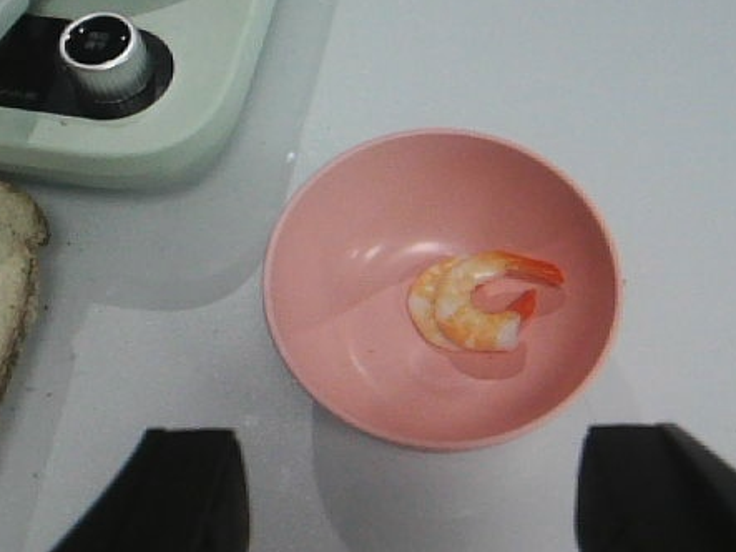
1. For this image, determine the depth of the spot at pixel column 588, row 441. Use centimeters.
10.7
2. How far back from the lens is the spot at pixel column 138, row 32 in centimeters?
34.2
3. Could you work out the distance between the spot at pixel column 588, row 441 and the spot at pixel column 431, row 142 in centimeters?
24.1
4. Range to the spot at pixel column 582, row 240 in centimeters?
32.5
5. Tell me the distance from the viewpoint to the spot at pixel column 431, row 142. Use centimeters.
33.5
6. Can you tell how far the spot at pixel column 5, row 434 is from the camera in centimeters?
34.6
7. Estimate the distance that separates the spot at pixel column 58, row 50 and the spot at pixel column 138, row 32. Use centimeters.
3.2
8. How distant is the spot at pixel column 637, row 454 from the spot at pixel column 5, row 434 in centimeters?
30.9
